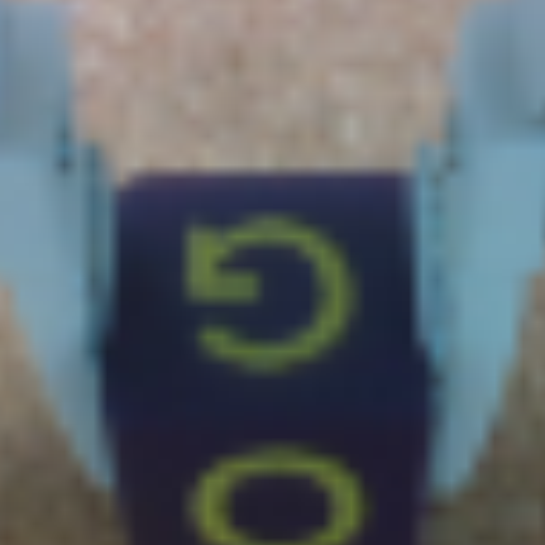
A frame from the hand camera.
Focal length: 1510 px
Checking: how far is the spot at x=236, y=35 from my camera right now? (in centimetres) 26.2cm.
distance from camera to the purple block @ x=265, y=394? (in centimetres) 16.5cm.
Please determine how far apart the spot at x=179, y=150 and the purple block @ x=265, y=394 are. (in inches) 3.4in.
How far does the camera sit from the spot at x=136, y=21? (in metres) 0.266m.
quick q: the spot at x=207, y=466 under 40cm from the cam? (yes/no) Yes.
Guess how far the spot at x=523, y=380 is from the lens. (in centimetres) 20.7cm.
